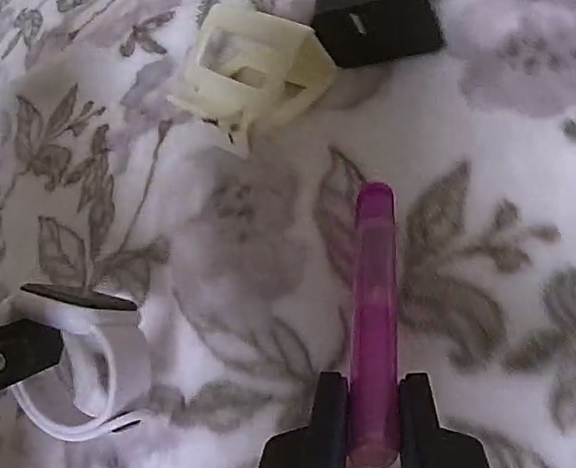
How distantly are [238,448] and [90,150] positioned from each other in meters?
0.162

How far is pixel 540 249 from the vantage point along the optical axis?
0.146 metres

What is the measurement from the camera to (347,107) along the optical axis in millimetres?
193

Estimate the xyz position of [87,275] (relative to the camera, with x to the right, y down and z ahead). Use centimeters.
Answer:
(-8.8, 1.7, 22.6)

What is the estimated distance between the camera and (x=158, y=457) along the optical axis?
0.180 metres

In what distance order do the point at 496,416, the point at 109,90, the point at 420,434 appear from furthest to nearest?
the point at 109,90 → the point at 496,416 → the point at 420,434

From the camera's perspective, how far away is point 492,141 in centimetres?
16.3

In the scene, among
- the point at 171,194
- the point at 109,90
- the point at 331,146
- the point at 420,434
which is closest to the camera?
the point at 420,434

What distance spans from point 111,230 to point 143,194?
0.070ft

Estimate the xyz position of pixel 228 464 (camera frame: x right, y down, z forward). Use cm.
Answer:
(-2.1, 7.5, 16.8)

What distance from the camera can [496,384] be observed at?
13.9cm

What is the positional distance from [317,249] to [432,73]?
74 mm

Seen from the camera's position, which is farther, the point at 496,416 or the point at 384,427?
the point at 496,416

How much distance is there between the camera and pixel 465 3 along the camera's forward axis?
186mm

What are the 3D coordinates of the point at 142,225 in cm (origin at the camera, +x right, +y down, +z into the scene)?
(-6.0, -0.4, 22.0)

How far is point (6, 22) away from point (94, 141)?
22.5 cm

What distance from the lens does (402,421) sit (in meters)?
0.104

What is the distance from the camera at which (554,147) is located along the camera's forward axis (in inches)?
6.03

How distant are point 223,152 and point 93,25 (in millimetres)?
162

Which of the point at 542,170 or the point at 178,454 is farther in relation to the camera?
the point at 178,454

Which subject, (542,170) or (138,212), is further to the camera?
(138,212)

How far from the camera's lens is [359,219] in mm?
163

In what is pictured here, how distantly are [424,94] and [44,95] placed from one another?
0.222 metres
